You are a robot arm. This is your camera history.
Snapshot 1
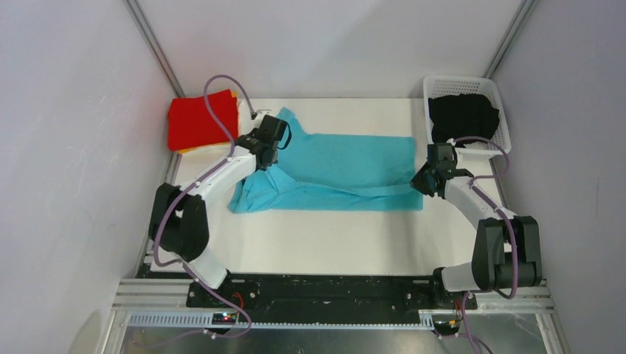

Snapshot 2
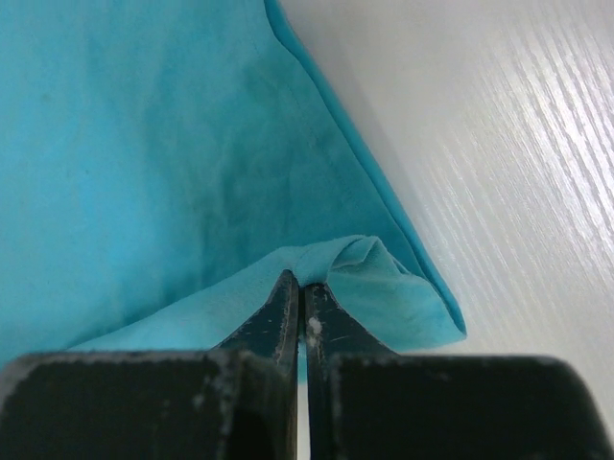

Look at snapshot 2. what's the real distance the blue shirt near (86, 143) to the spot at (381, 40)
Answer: 17.1 centimetres
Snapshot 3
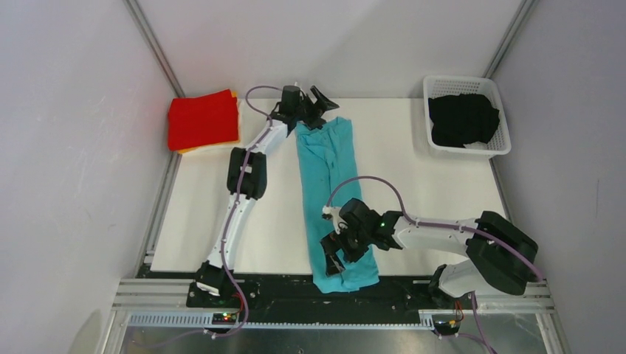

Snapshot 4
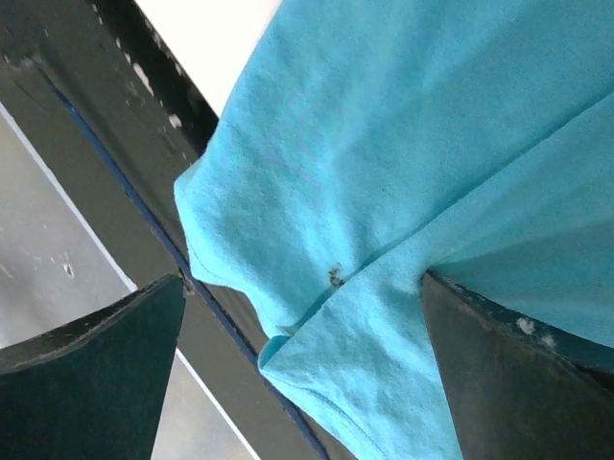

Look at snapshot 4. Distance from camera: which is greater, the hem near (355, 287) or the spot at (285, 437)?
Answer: the spot at (285, 437)
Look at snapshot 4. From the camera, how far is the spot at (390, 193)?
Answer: 14.2 centimetres
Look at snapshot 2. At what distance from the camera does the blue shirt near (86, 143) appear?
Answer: 23.3 centimetres
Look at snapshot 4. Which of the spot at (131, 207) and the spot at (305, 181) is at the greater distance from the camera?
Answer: the spot at (131, 207)
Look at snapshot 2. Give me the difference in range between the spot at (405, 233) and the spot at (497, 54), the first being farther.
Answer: 3.4 centimetres
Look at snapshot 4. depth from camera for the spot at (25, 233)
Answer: 32.3 centimetres
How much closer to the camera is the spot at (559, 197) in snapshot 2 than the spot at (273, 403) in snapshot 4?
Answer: 6.9 centimetres
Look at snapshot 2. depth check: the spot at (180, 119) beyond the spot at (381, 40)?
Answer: yep
